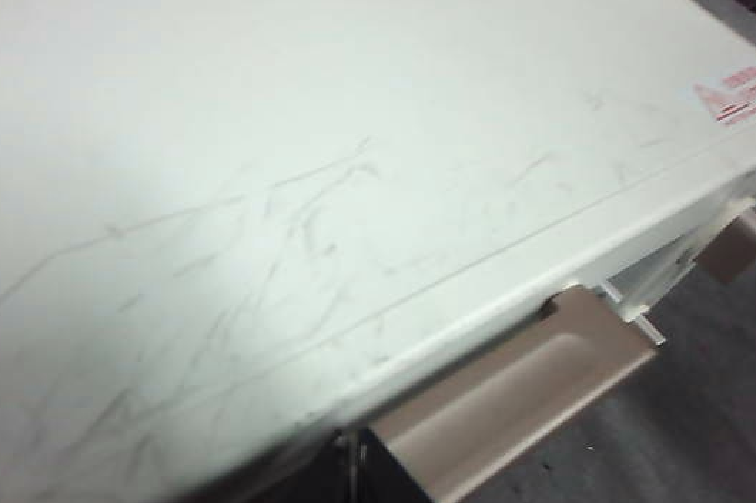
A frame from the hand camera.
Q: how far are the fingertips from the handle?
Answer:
around 46 millimetres
